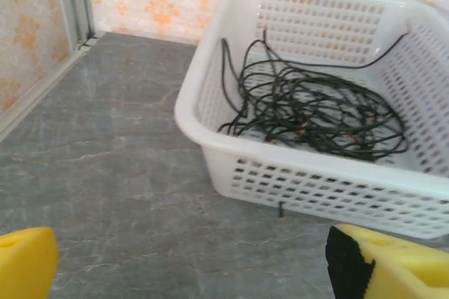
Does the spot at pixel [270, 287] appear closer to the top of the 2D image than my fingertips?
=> no
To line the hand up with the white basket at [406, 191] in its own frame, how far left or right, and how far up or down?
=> right by 5.0 inches, down by 1.7 inches
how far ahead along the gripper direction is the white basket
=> 3.2 inches
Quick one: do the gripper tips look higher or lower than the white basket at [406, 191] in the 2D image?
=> lower
